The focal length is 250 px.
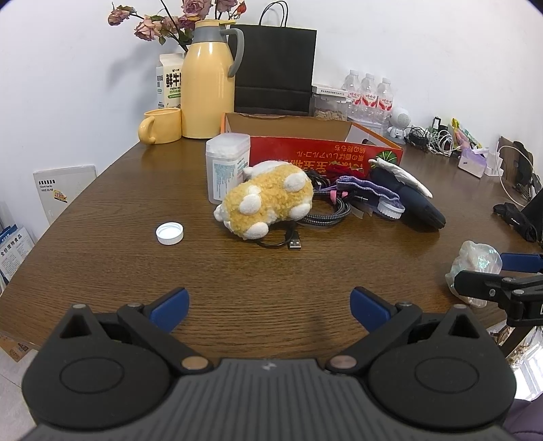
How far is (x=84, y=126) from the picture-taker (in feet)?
2.44

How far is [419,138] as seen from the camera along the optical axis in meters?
0.78

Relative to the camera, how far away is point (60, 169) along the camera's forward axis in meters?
0.81

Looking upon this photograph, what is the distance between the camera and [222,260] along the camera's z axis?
24.3cm

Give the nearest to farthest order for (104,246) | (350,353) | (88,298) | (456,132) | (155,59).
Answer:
1. (350,353)
2. (88,298)
3. (104,246)
4. (155,59)
5. (456,132)

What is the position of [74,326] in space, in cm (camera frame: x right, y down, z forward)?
(-7.4, 3.7, 6.9)

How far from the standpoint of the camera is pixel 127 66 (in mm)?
650

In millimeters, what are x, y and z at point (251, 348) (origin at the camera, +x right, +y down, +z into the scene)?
(-13, 88, 168)

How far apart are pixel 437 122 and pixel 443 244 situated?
31.26 inches

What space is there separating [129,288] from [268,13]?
0.85 metres

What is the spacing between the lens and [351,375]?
0.184 feet

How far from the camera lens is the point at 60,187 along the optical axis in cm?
85.8

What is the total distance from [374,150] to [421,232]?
0.555 ft

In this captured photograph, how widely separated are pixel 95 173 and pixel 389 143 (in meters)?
1.04

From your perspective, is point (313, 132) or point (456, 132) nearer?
point (313, 132)

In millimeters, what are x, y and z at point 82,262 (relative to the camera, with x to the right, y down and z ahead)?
(-201, 39, 217)

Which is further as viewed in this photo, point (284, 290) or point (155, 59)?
point (155, 59)

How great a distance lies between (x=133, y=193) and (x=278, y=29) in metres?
0.60

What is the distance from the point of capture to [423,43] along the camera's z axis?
64.0cm

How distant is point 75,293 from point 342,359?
24.1 centimetres

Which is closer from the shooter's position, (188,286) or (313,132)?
(188,286)

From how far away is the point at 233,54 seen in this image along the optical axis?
1.956 feet

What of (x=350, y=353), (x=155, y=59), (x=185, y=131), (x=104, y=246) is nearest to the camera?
(x=350, y=353)
